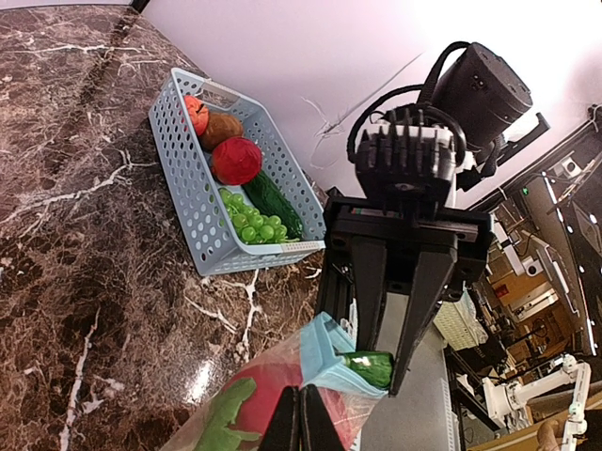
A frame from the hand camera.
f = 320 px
Depth to the surface at (x=113, y=101), please. (Unit: millimeters) 389
Looking at this photo, what's the depth of the surface at (x=393, y=395) (millimeters)? 146
What's the z-distance of the surface at (x=212, y=122) from the camera (millimeters)? 457
Does the camera see the surface at (x=467, y=372) from a shorter distance than the surface at (x=229, y=338)? Return a boolean. false
The surface at (x=55, y=111) or the surface at (x=371, y=159): which one is farther away from the camera? surface at (x=55, y=111)
How far would I have to move to get from the surface at (x=393, y=395) to the surface at (x=371, y=159) in a straight line (millimeters)? 119
